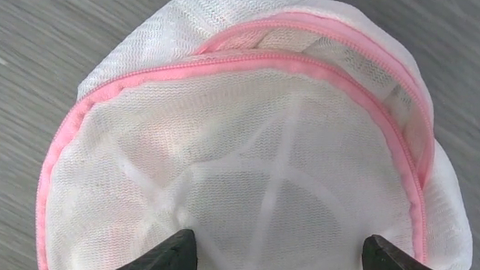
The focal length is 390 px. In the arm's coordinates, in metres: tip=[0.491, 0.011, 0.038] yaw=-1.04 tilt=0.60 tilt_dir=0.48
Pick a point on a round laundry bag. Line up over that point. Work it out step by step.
Round laundry bag: pixel (245, 135)
Going straight down, the gripper lands at: (279, 242)
Offset right in the image ≈ -0.011 m
Offset up in the image ≈ 0.041 m
Image right, in the arm's axes = (cos(yaw), sin(yaw)) = (cos(-1.04), sin(-1.04)) = (0.506, -0.862)
Image up, in the arm's axes = (-sin(yaw), cos(yaw)) = (0.862, 0.506)
Move = offset right × image right + offset up × image up = -0.011 × (0.506, -0.862) + 0.041 × (0.862, 0.506) = (0.030, 0.030) m
Goal = tip + move = (0.491, 0.011) + (0.030, 0.030) = (0.521, 0.041) m
Distance to move = √(0.030² + 0.030²) = 0.042 m
Lined up before the move (within 0.02 m)? 0.042 ≥ 0.02, so no
